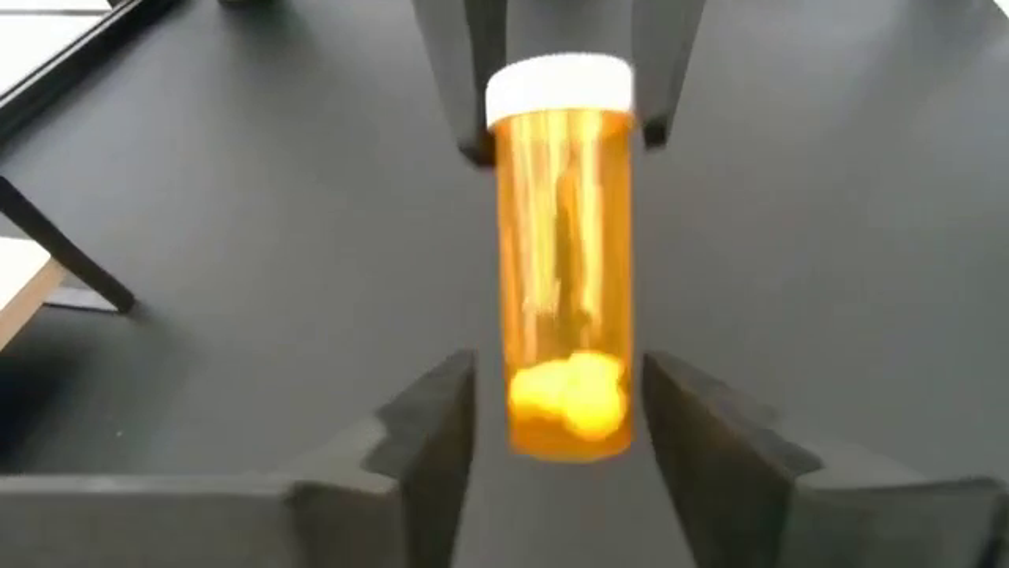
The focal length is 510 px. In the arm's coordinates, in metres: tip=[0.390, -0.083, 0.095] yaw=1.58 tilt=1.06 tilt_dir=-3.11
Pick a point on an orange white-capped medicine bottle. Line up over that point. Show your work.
Orange white-capped medicine bottle: at (558, 95)
Spot straight below the gripper: (556, 378)
Gap right in the image ≈ 0.000 m
Gap up in the image ≈ 0.018 m
Image right, in the arm's axes = (cos(yaw), sin(yaw)) = (cos(1.58), sin(1.58)) = (-0.009, 1.000)
Image up, in the arm's axes = (-sin(yaw), cos(yaw)) = (-1.000, -0.009)
Move = gap right × image right + gap up × image up = 0.000 × (-0.009, 1.000) + 0.018 × (-1.000, -0.009) = (-0.018, 0.000) m
New position = tip + move = (0.390, -0.083) + (-0.018, 0.000) = (0.372, -0.083) m
Length of the move = √((-0.018)² + 0.000²) = 0.018 m
Lined up before the move (within 0.02 m)? 0.018 < 0.02, so yes
